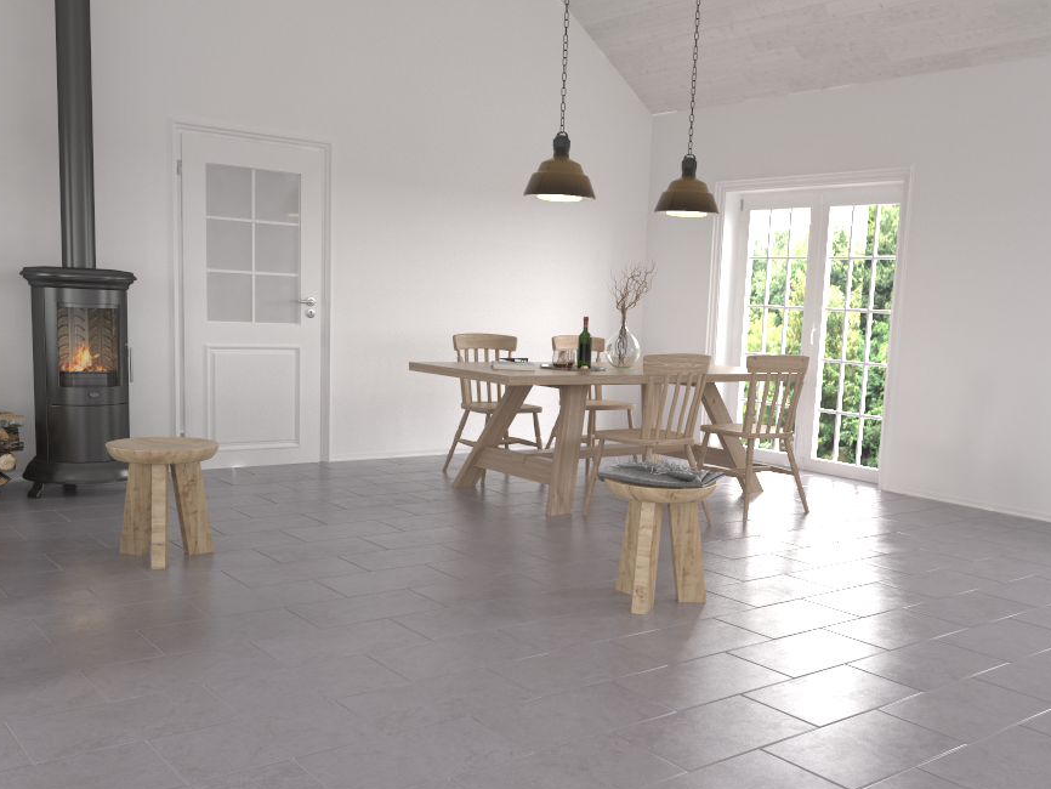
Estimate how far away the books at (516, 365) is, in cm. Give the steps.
Endpoints: (491, 364), (535, 364)
Physical size ≈ 24.4 cm
Size in the image = 535 - 491 = 44 px
Focal length ≈ 1080 px
Distance from the camera = focal length * physical size / size in the image = 1080 * 24.4 / 44 = 598.9 cm
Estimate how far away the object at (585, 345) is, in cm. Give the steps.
Endpoints: (585, 316), (583, 368)
Physical size ≈ 30.5 cm
Size in the image = sqrt((585 - 583)^2 + (368 - 316)^2) = 52 px
Distance from the camera = focal length * physical size / size in the image = 1080 * 30.5 / 52 = 633.5 cm
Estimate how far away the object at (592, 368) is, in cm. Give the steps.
Endpoints: (539, 366), (607, 367)
Physical size ≈ 39.6 cm
Size in the image = sqrt((607 - 539)^2 + (367 - 366)^2) = 68 px
Distance from the camera = focal length * physical size / size in the image = 1080 * 39.6 / 68 = 628.9 cm
